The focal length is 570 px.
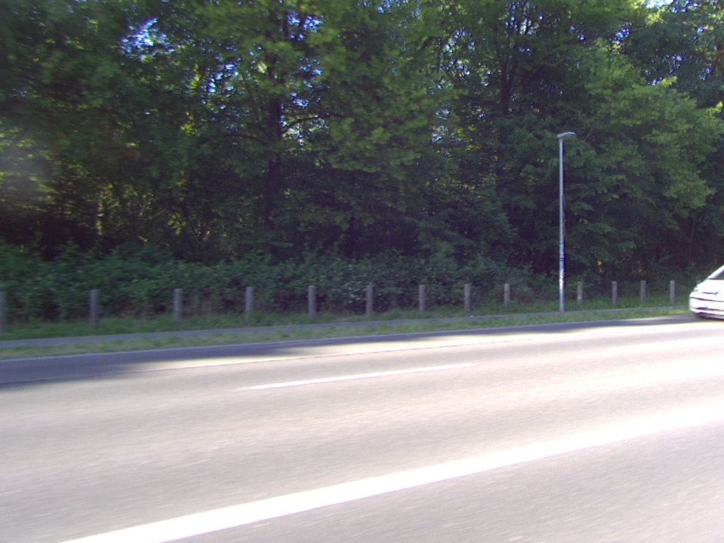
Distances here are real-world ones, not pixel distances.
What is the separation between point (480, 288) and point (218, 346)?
1137 centimetres

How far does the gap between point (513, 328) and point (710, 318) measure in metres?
5.41

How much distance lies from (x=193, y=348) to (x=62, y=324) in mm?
5054

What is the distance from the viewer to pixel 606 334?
1028cm

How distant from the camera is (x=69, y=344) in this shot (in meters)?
9.26

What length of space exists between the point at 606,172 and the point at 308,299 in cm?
1153

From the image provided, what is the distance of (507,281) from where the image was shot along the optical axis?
19044 mm

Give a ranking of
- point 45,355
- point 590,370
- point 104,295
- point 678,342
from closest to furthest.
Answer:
1. point 590,370
2. point 45,355
3. point 678,342
4. point 104,295

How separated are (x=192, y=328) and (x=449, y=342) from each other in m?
5.79

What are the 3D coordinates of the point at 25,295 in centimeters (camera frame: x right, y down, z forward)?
(-726, 49, 1290)

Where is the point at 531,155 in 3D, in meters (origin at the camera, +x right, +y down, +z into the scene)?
(6.25, -4.10, 20.67)

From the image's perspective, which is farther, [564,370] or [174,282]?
[174,282]

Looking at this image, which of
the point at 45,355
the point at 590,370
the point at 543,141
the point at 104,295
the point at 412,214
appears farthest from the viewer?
the point at 543,141

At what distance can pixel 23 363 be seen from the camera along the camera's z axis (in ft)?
25.7

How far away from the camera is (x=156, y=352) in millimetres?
8425

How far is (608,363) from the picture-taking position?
7633mm

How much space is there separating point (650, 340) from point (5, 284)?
13106 millimetres

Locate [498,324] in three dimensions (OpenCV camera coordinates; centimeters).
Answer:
(283, 105, 1176)

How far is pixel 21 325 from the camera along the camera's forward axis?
1190 centimetres

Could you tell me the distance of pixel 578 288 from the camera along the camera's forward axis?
19331mm

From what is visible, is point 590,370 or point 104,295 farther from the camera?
point 104,295

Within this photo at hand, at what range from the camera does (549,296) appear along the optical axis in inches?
740

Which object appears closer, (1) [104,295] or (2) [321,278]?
(1) [104,295]
